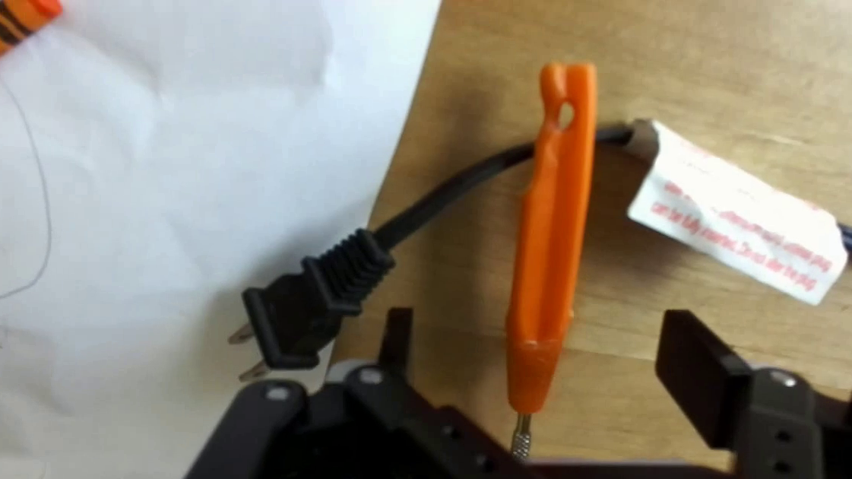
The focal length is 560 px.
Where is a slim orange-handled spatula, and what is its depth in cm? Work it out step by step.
Position in the image: (551, 244)
Edge pixels: (518, 234), (582, 243)
Size in pixels = √((582 − 518)² + (243 − 234)²) = 65 px
Actual size ≈ 1.7 cm
Distance from the camera = focal length × actual size / size in pixels = 560 × 1.7 / 65 = 14.6 cm
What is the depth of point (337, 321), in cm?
15.3
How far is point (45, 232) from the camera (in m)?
0.148
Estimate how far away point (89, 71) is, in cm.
13.3
